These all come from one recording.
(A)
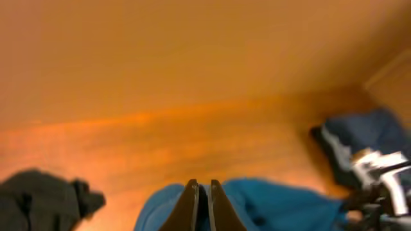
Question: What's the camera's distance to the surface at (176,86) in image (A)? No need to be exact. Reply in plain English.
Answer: The camera sees the surface at (176,86) in image (A) at a depth of 61 cm.

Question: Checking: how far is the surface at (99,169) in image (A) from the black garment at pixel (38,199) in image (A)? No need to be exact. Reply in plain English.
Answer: The straight-line distance between the surface at (99,169) in image (A) and the black garment at pixel (38,199) in image (A) is 13 cm.

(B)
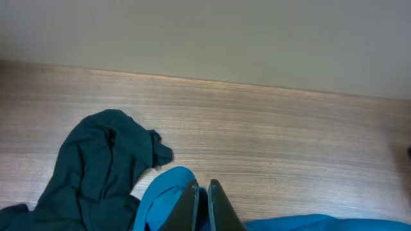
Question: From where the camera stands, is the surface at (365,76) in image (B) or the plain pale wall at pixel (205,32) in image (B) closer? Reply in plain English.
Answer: In the depth comparison of the surface at (365,76) in image (B) and the plain pale wall at pixel (205,32) in image (B), the closer one is the plain pale wall at pixel (205,32) in image (B).

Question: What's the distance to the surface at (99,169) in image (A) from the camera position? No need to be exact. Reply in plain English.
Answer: The range from the camera to the surface at (99,169) in image (A) is 53 cm.

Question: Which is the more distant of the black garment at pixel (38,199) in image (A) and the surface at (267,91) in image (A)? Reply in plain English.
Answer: Of the black garment at pixel (38,199) in image (A) and the surface at (267,91) in image (A), the more remote from the camera is the surface at (267,91) in image (A).

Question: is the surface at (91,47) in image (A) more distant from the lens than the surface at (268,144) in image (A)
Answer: Nope.

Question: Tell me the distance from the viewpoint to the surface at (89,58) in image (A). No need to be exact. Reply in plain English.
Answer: The camera is separated from the surface at (89,58) in image (A) by 46 cm.

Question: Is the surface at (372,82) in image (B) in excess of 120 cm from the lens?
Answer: Nope.

